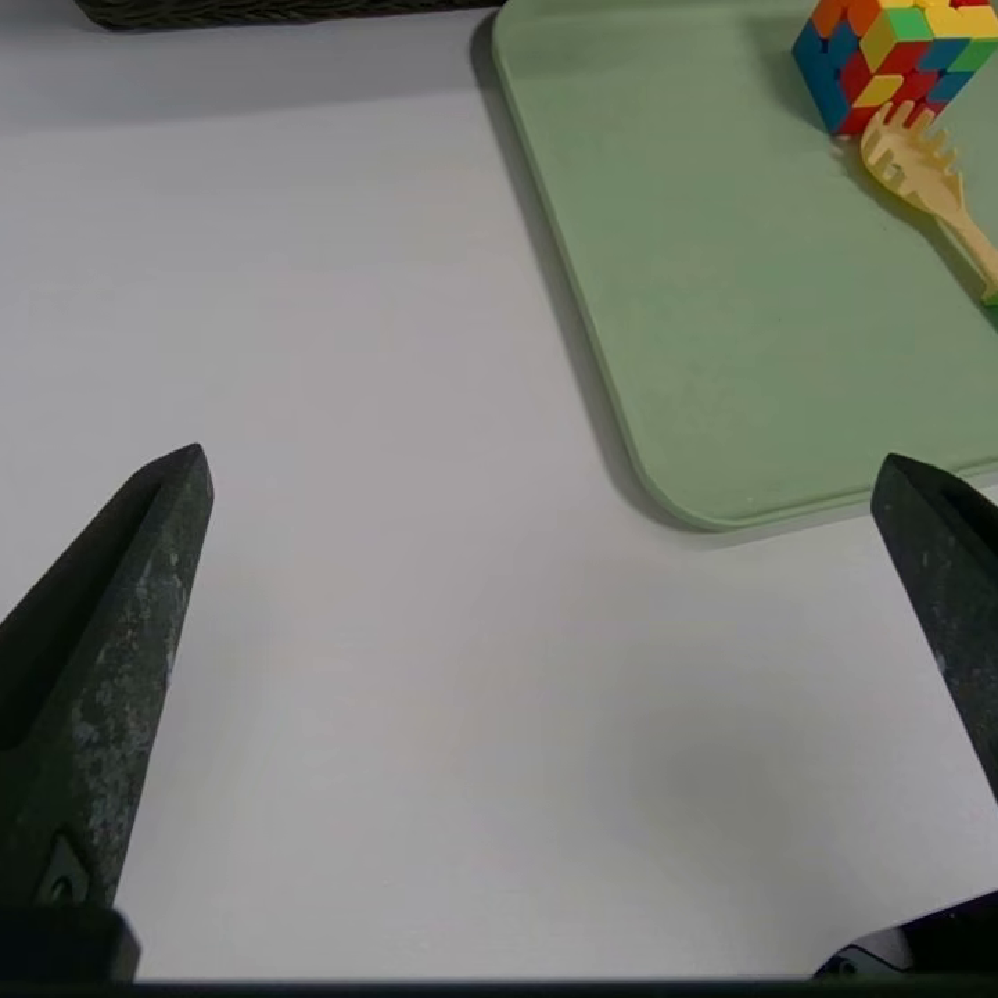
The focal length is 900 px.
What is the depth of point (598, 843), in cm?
29.0
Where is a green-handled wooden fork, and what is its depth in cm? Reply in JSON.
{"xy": [905, 147], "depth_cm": 40.6}
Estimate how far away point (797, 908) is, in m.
0.292
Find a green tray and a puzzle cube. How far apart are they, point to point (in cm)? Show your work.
Green tray: at (807, 351), depth ≈ 37.0 cm
Puzzle cube: at (887, 50), depth ≈ 37.2 cm
Offset across the image ≈ 13.2 cm
Depth offset = 37.2 - 37.0 = 0.2 cm
Total distance = sqrt(offset across the image^2 + depth offset^2) = sqrt(13.2^2 + 0.2^2) = 13.2 cm
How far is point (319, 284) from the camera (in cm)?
34.7
